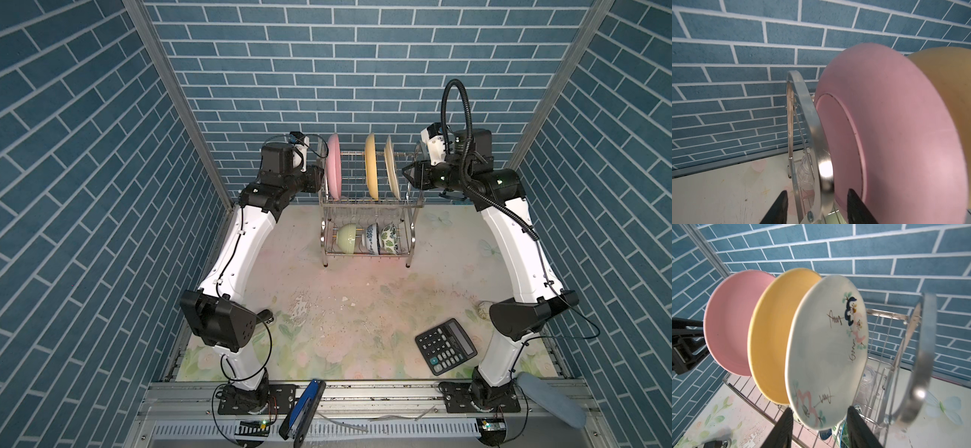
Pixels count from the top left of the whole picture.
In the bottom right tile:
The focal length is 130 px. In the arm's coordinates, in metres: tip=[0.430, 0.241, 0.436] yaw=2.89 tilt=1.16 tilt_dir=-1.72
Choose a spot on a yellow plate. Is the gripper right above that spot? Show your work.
Yellow plate: pixel (771, 340)
Where the gripper would land: (845, 442)
Offset right in the picture ≈ -0.058 m
Offset up in the picture ≈ 0.079 m
Picture right, in the arm's axes = (cos(yaw), sin(yaw)) = (cos(2.89), sin(2.89)) = (-0.969, 0.249)
Picture up, in the arm's axes = (-sin(yaw), cos(yaw)) = (-0.249, -0.969)
Move = offset right * picture right + offset up * picture up = -0.058 * (-0.969, 0.249) + 0.079 * (-0.249, -0.969) = (0.037, -0.091) m
Target = tip + move = (0.430, 0.241) + (0.037, -0.091) = (0.467, 0.150) m
Distance to move = sqrt(0.037^2 + (-0.091)^2) = 0.098 m
Lined up (within 0.02 m)? 0.098 >= 0.02, so no
